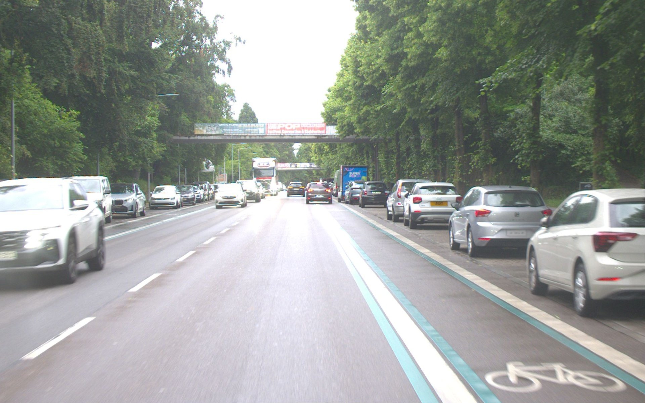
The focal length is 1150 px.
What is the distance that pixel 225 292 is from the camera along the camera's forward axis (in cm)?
1545

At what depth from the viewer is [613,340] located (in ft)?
37.3

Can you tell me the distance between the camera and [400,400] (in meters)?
8.06

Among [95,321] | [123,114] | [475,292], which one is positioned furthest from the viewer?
[123,114]

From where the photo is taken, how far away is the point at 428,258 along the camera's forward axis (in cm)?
2224

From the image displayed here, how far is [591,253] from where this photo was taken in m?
12.9

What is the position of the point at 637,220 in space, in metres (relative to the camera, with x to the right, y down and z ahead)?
(3.46, 0.25, 12.55)

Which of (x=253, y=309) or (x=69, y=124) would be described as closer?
(x=253, y=309)

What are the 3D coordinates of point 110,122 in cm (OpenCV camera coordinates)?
(-1148, -409, 6285)

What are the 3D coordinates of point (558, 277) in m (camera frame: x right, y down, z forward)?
(2.98, 1.00, 14.41)

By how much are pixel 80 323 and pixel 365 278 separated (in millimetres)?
6357

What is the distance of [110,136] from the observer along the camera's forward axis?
6278 centimetres

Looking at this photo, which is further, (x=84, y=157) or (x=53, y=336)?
(x=84, y=157)

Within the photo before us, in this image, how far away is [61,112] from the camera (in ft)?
174

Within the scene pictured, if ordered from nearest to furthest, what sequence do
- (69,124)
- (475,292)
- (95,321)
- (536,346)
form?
(536,346) < (95,321) < (475,292) < (69,124)

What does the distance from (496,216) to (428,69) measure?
94.7 ft

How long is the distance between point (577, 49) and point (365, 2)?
18.3 m

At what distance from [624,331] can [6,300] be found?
7.87 metres

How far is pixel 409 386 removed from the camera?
850cm

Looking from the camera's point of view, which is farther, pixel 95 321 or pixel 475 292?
pixel 475 292

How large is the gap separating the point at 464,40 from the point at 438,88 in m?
16.2

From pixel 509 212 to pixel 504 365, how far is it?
529 inches

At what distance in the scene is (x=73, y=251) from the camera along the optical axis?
17.5 metres
